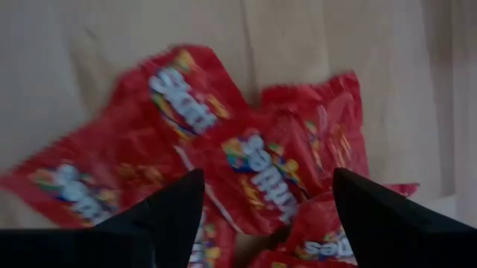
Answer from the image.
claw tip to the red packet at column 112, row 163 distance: 76mm
